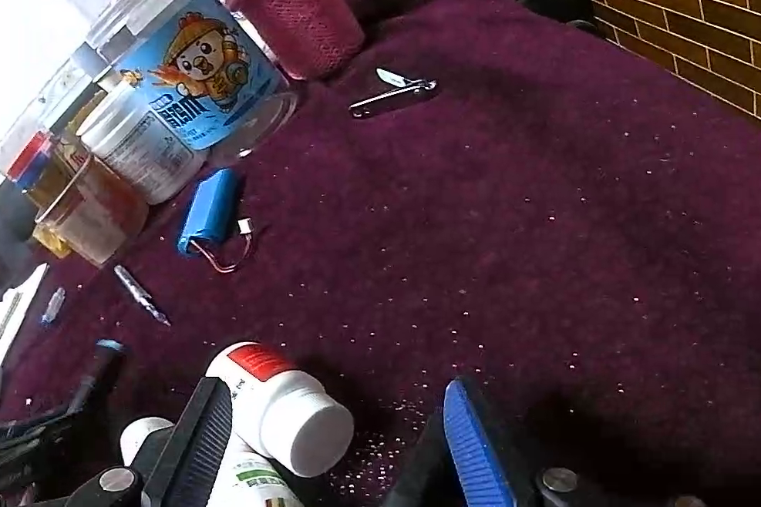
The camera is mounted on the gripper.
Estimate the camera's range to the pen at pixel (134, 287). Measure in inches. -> 13.3 in
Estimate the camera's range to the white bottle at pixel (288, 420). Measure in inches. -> 5.8 in
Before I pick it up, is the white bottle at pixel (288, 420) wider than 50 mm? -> no
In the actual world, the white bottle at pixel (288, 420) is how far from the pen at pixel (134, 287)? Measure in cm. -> 23.6 cm
